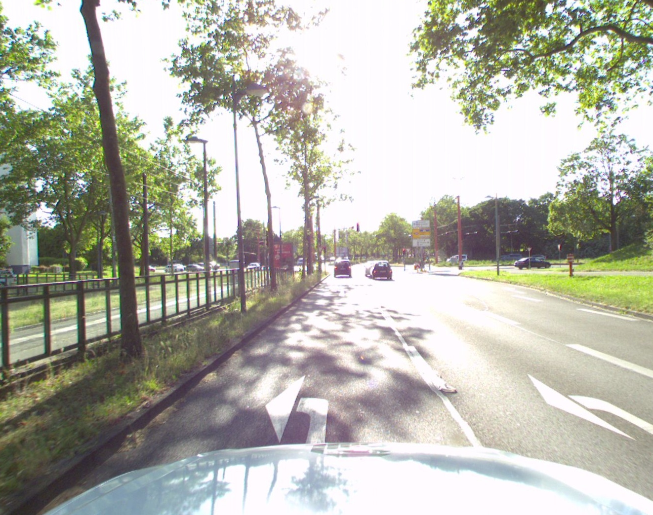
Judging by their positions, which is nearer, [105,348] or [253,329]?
[105,348]

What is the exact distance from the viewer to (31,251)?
76.6 m

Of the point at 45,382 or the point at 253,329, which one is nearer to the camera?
the point at 45,382

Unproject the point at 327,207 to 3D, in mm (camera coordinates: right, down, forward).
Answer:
(241, -5052, 49308)

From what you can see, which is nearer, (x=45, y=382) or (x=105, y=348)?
(x=45, y=382)

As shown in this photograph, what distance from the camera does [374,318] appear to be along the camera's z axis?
12674mm

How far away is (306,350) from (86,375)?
3.59 m

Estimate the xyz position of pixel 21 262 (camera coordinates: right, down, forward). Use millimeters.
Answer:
(-41022, 631, 66287)

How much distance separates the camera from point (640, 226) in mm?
36209

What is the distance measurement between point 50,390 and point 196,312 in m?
6.25

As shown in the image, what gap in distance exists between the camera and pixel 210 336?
8006 mm

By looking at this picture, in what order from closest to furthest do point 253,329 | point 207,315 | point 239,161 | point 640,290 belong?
point 253,329 → point 207,315 → point 239,161 → point 640,290

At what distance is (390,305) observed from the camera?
16.7 m

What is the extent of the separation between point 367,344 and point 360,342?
154 mm

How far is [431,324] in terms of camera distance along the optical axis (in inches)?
452

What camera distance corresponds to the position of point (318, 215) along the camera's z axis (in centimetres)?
4949

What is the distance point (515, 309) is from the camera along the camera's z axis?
14.5 metres

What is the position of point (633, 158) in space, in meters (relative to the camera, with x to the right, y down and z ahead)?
(26.18, -8.31, 39.86)

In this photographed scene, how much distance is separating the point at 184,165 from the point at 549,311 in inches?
1300

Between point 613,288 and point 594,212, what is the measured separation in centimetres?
2986

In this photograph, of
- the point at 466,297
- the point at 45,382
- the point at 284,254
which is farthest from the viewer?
the point at 284,254

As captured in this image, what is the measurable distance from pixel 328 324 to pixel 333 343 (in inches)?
106

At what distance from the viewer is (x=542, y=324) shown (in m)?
11.2
